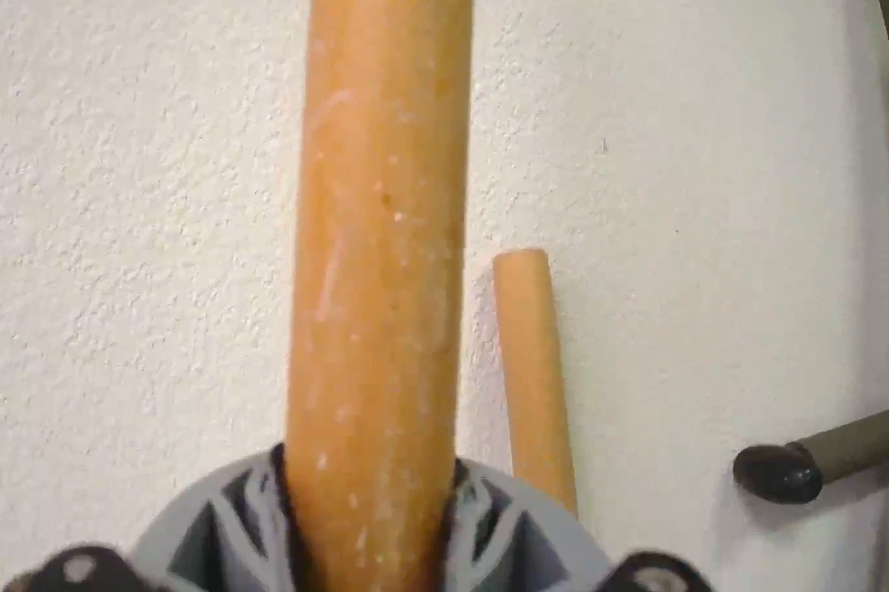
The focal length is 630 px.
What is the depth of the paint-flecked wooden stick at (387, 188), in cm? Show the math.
True span ≈ 2.9 cm
Opposite edges: (299, 185), (464, 192)
Apparent span = √((464 - 299)² + (192 - 185)²) = 165 px
Depth = focal length × true span / apparent span = 630 × 2.9 / 165 = 11.1 cm
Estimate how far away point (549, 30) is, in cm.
37.3
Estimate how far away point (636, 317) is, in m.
0.385
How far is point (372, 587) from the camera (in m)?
0.101
